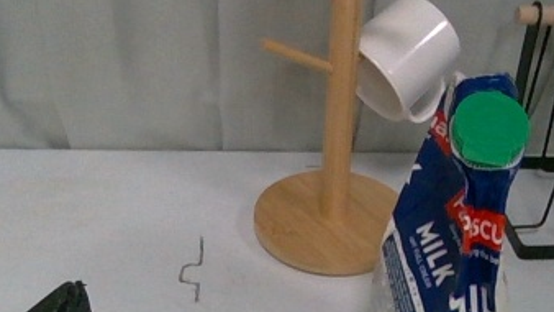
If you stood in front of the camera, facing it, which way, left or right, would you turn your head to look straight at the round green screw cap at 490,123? Left
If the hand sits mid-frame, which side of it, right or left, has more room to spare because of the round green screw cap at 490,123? Left
